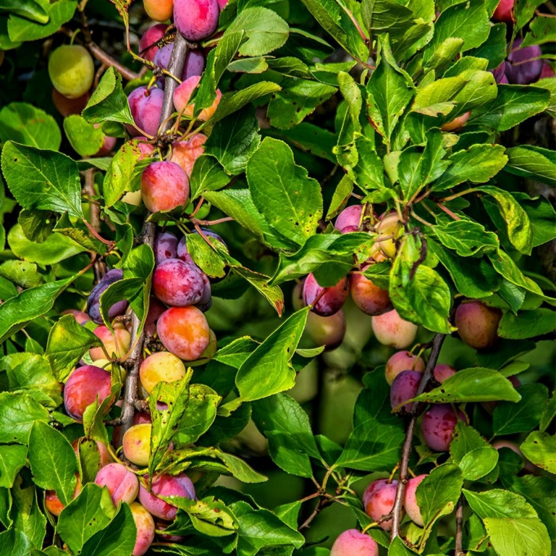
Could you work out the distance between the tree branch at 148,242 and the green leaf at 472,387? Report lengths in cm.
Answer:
~21.9 centimeters
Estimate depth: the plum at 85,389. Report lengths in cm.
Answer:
~66.4 centimeters
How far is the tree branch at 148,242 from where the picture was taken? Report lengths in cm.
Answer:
~70.2 centimeters
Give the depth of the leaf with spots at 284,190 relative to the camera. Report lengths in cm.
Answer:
~64.9 centimeters
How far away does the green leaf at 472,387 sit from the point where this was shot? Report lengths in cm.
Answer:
~70.9 centimeters
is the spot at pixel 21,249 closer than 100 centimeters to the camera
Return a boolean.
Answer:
true
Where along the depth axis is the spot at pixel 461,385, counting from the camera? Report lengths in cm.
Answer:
~71.3 centimeters
